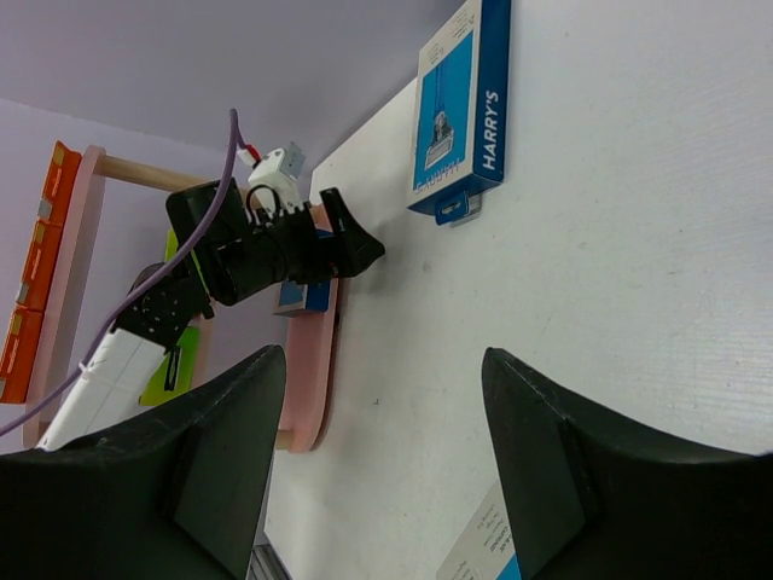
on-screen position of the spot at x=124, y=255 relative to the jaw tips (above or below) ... Above
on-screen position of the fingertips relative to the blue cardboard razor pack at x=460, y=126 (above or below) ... Below
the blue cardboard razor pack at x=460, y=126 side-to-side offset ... Right 0.072 meters
